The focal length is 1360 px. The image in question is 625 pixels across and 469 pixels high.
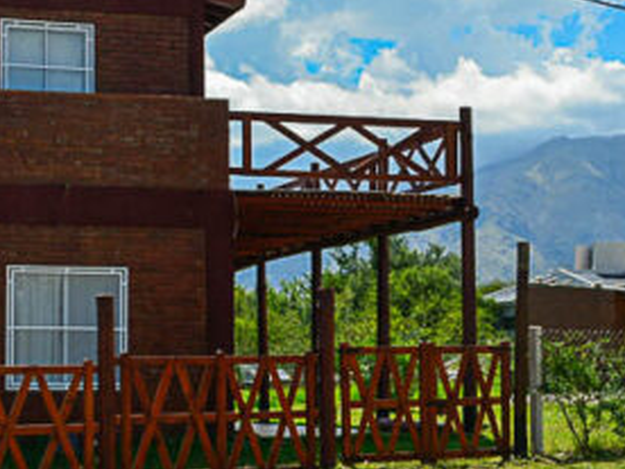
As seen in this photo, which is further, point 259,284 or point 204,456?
point 259,284

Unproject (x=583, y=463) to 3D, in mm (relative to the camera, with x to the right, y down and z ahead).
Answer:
(2873, 2468, 15166)

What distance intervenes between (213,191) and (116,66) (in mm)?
2337

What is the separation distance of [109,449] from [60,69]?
6433 mm

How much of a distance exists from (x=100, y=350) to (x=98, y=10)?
6.18 metres

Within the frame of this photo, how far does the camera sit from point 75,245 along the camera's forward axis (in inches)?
623

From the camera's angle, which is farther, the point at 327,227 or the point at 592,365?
the point at 327,227

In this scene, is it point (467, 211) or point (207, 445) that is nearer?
point (207, 445)

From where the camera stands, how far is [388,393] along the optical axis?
14971mm

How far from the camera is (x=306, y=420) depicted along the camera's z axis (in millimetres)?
14138

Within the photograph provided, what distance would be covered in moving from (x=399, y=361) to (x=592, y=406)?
109 inches

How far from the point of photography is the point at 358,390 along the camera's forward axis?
1444cm

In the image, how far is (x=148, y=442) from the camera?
12743 mm

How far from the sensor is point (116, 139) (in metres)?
16.1

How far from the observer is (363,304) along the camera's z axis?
50.0 metres

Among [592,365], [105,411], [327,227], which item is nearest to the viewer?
[105,411]

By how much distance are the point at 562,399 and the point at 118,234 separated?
5.51 meters

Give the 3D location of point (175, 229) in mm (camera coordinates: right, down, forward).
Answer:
(-1645, -58, 16289)

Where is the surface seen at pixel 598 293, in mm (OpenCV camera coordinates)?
(9088, 1916, 45611)

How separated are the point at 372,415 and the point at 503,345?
213cm

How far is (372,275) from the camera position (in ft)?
190

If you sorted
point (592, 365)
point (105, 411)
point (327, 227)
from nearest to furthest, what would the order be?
point (105, 411), point (592, 365), point (327, 227)

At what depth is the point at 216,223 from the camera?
648 inches
